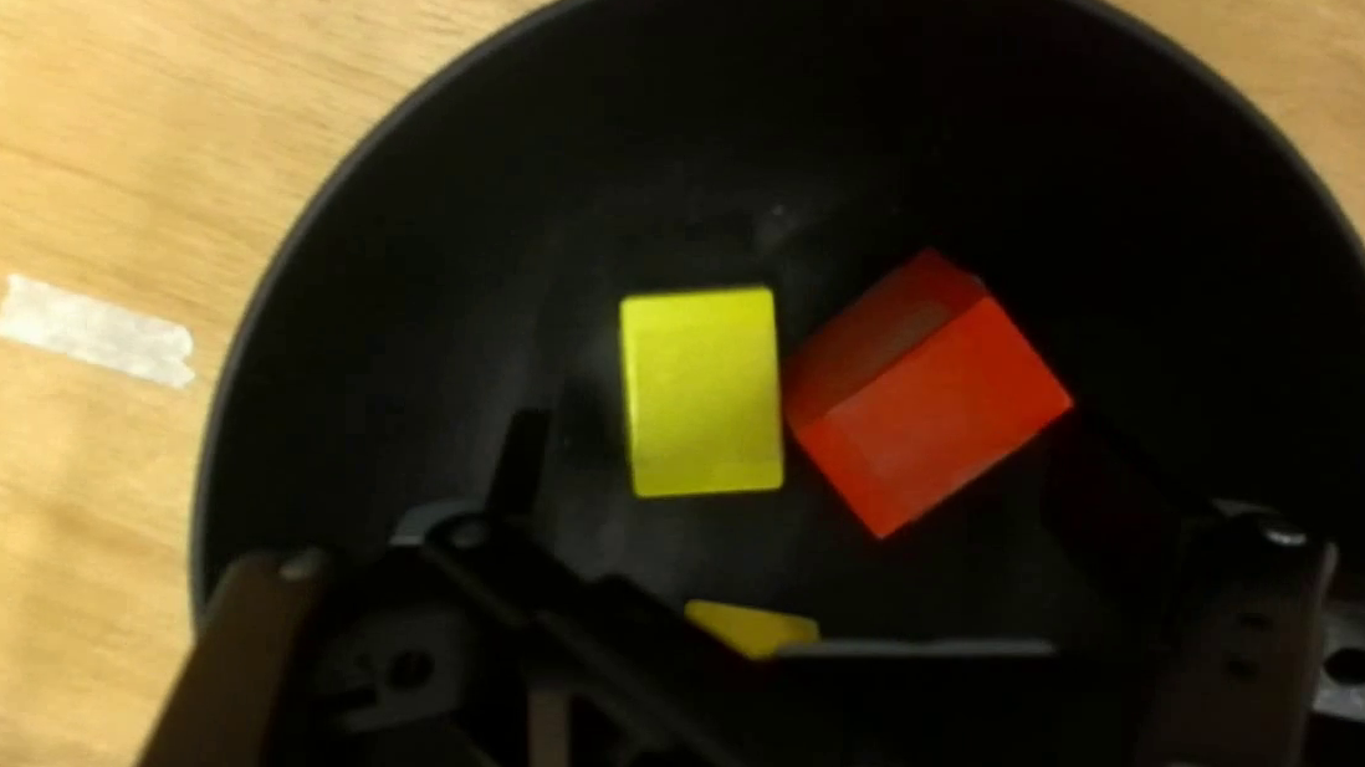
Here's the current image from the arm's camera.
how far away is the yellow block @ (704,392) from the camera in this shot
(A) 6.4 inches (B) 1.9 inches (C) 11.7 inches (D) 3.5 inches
A
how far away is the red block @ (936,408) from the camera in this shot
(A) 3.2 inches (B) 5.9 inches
B
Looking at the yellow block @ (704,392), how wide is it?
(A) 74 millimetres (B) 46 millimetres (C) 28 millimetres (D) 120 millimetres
C
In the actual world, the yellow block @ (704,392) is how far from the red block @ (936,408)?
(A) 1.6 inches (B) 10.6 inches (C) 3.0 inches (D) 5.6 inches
A
